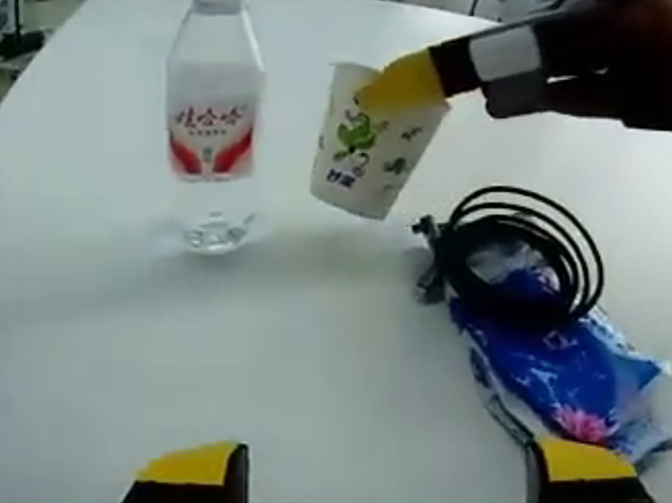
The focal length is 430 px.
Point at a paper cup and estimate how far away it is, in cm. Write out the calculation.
Pixel: (368, 154)
Edge pixels: (323, 123), (415, 166)
Size in pixels = √((415 - 323)² + (166 - 123)²) = 102 px
Actual size ≈ 5.9 cm
Distance from the camera = focal length × actual size / size in pixels = 430 × 5.9 / 102 = 24.9 cm
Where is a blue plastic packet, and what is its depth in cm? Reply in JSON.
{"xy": [583, 383], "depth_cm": 23.0}
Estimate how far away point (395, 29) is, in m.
0.79
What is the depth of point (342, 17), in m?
0.78
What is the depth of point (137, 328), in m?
0.21
